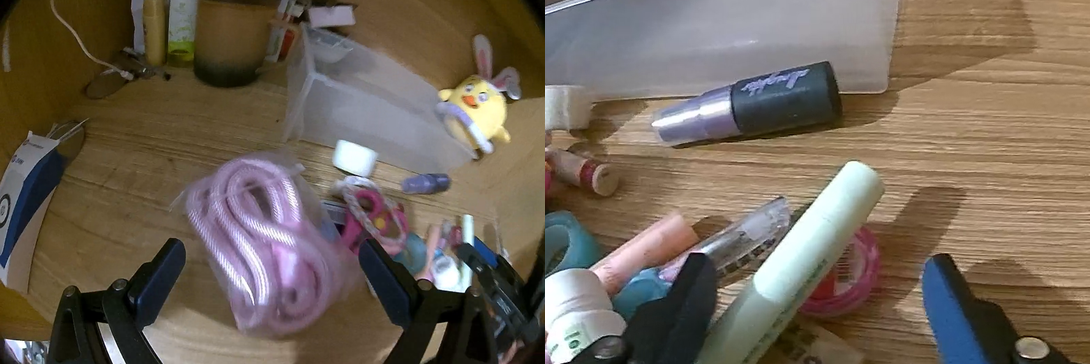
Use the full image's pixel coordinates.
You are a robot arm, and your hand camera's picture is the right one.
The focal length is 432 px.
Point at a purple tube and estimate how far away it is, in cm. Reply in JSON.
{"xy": [750, 106], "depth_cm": 18.0}
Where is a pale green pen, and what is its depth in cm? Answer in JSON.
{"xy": [786, 287], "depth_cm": 11.1}
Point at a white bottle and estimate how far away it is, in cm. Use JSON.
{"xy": [576, 319], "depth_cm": 10.8}
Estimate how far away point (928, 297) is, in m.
0.107
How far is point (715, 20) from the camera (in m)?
0.184
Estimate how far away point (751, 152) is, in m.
0.190
